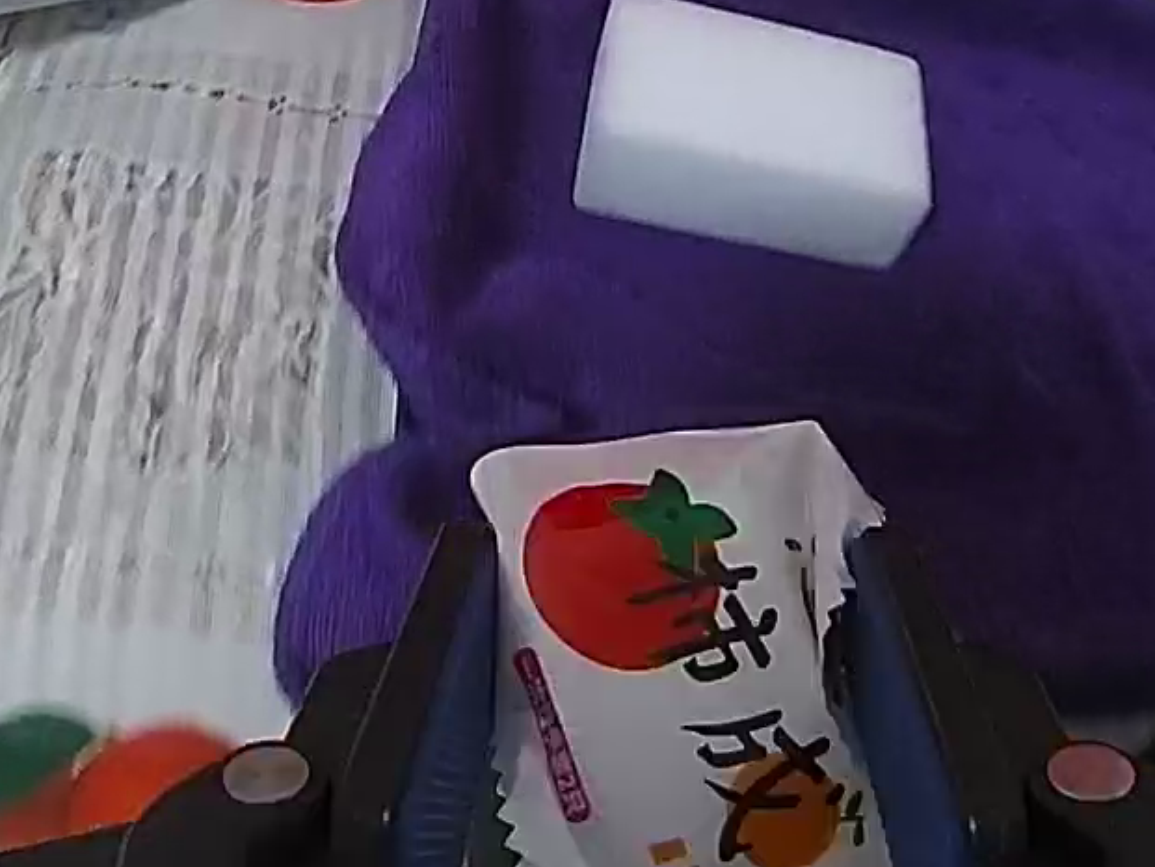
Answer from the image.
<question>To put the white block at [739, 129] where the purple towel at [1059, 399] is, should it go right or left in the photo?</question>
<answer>Right</answer>
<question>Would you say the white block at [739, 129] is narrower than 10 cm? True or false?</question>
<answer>True</answer>
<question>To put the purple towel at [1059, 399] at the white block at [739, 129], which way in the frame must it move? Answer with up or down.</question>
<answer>Up</answer>
